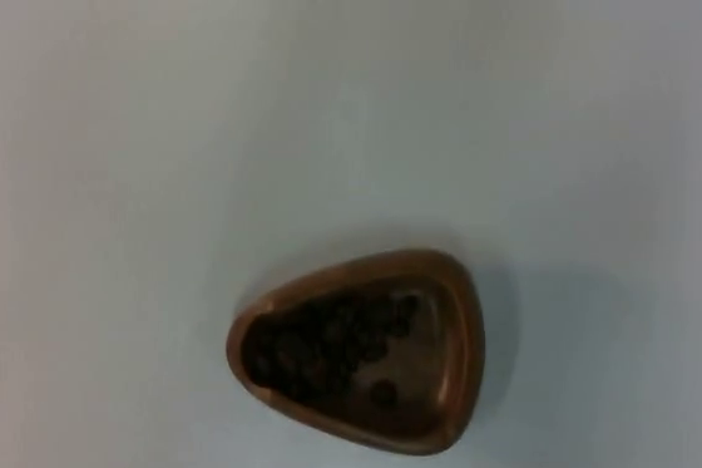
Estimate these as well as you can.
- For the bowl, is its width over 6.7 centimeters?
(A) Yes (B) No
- A
